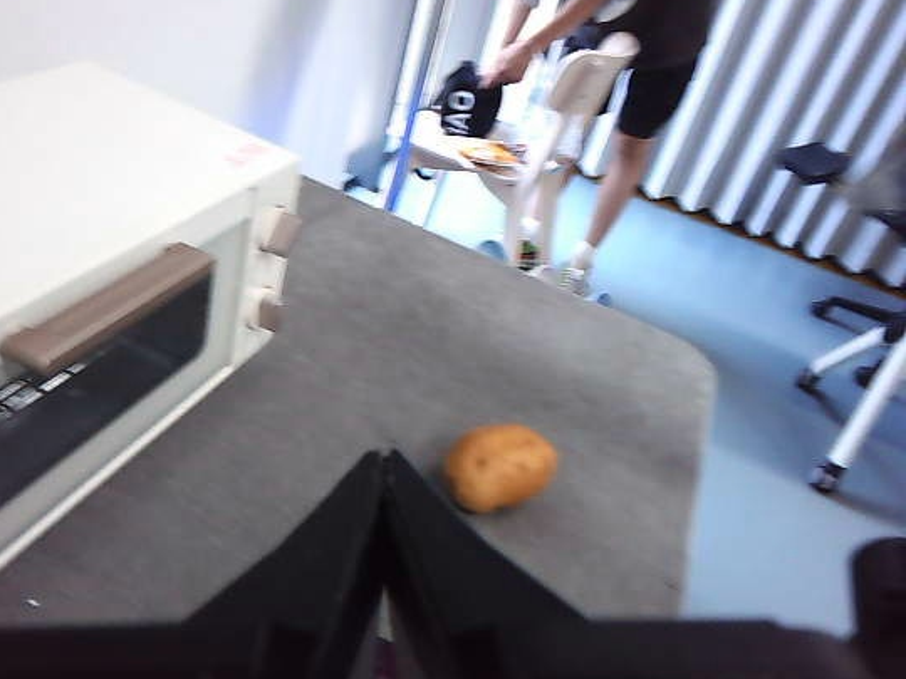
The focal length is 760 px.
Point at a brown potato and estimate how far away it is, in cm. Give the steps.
Position in the image: (497, 465)
Endpoints: (447, 478), (556, 451)
Apparent span = sqrt((556 - 447)**2 + (478 - 451)**2) = 112 px
Actual span ~ 9.2 cm
Distance = focal length * actual span / apparent span = 760 * 9.2 / 112 = 62.4 cm
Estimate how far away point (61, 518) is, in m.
0.506
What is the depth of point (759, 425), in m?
2.111
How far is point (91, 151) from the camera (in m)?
0.497
